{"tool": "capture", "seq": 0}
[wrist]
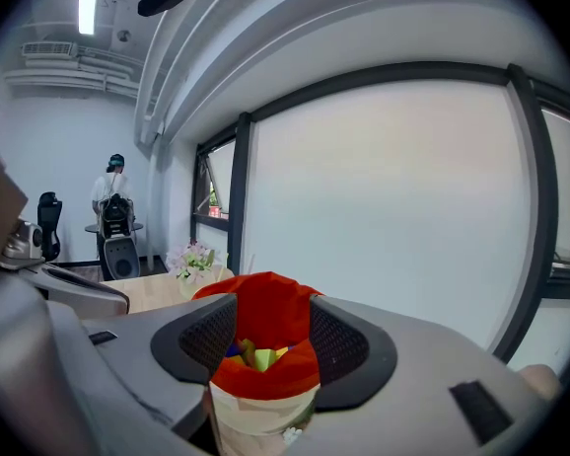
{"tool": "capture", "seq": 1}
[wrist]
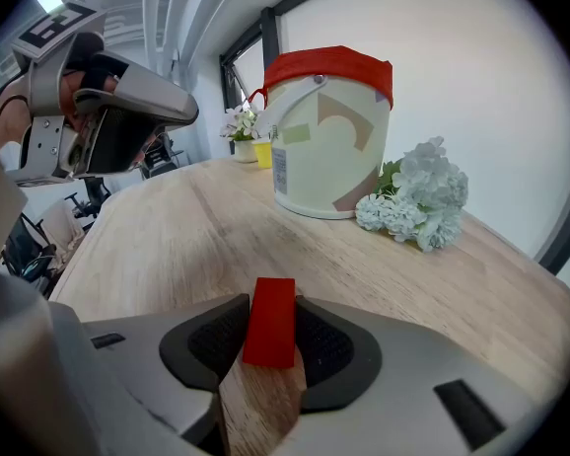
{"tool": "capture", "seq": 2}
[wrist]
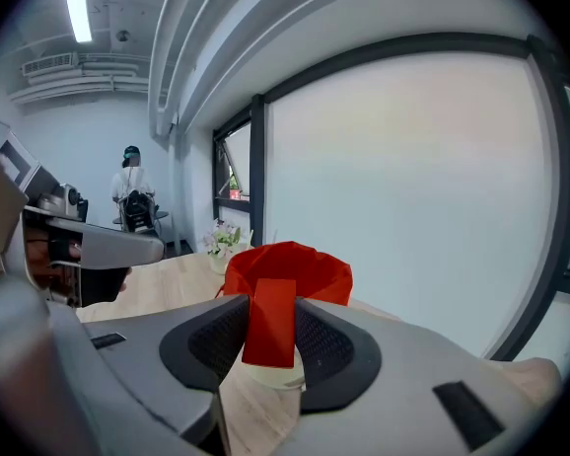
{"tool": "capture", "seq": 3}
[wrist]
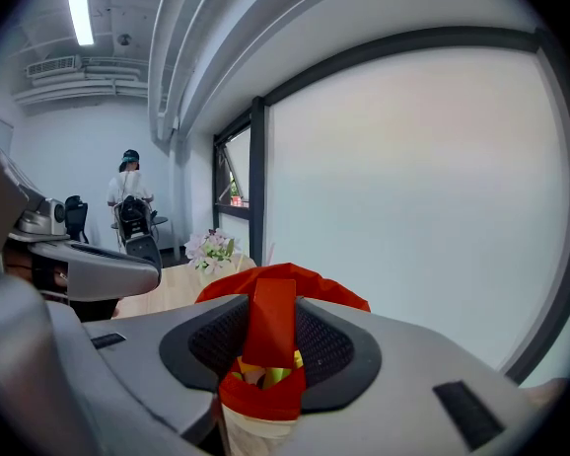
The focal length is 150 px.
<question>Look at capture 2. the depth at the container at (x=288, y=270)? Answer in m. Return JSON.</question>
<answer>{"answer_m": 0.280}</answer>
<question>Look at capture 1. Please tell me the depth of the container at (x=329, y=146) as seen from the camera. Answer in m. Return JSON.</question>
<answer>{"answer_m": 0.142}</answer>
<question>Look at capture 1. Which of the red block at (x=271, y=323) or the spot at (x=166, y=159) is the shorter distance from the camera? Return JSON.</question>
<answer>{"answer": "red block at (x=271, y=323)"}</answer>
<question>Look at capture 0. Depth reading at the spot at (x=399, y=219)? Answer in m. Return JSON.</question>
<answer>{"answer_m": 0.520}</answer>
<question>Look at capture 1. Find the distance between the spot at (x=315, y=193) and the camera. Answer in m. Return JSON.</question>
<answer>{"answer_m": 0.182}</answer>
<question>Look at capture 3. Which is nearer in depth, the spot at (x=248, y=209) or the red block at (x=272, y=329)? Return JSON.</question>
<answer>{"answer": "red block at (x=272, y=329)"}</answer>
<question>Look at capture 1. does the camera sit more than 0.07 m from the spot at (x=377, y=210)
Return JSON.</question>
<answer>{"answer": true}</answer>
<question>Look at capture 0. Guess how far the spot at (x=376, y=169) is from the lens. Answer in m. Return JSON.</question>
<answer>{"answer_m": 0.560}</answer>
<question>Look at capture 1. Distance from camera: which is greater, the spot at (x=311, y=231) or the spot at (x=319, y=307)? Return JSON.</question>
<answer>{"answer": "spot at (x=311, y=231)"}</answer>
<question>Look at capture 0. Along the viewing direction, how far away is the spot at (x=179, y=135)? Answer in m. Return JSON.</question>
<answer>{"answer_m": 1.222}</answer>
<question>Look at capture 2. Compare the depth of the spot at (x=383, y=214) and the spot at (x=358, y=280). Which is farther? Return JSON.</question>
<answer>{"answer": "spot at (x=358, y=280)"}</answer>
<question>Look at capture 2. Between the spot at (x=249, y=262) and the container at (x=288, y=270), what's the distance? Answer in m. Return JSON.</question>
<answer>{"answer_m": 0.080}</answer>
